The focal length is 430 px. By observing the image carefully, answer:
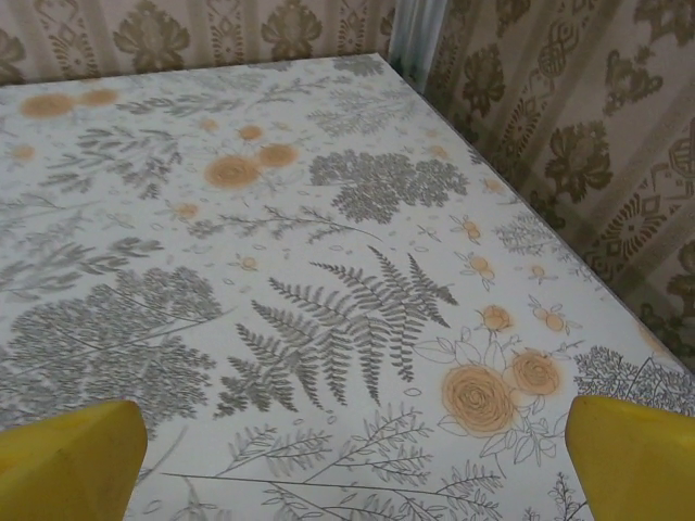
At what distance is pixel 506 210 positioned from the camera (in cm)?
33.8

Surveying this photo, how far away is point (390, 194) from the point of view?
1.097 ft

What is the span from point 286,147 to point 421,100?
165 millimetres

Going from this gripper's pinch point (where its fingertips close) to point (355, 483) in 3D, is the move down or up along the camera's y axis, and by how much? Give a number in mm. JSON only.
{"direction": "down", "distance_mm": 68}

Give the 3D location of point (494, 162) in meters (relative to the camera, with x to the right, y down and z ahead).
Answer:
(0.153, -0.104, 0.450)

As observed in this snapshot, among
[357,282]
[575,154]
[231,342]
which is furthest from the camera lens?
[575,154]

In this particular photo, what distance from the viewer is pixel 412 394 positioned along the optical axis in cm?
22.8

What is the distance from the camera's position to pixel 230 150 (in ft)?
1.143

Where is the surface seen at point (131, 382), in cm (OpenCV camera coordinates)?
(-11.2, 6.3, 21.5)

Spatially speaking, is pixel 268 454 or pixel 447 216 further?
pixel 447 216

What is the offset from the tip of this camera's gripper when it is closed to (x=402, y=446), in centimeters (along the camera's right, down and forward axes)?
(2.4, 5.7, 11.6)

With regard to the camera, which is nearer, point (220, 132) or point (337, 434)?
point (337, 434)

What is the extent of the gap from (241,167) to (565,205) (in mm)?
284

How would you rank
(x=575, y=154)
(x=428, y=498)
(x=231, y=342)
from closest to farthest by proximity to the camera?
(x=428, y=498) < (x=231, y=342) < (x=575, y=154)

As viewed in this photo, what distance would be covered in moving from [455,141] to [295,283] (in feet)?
0.726

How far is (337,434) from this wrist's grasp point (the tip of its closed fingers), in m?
0.127

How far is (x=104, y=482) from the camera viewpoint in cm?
8.1

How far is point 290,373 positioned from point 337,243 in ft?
0.329

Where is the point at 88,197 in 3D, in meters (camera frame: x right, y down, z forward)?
(-0.185, -0.045, 0.296)

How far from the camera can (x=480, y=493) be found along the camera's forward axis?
19.9 cm

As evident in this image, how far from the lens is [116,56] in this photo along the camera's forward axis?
40.6cm

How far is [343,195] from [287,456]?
192 mm

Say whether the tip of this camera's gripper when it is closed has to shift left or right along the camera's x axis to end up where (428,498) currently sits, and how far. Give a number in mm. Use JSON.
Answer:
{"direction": "right", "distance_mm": 35}

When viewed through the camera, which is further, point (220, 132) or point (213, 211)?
point (220, 132)

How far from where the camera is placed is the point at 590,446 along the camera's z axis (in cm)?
8.6

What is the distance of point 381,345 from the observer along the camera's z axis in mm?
246

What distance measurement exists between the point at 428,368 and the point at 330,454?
0.236 feet
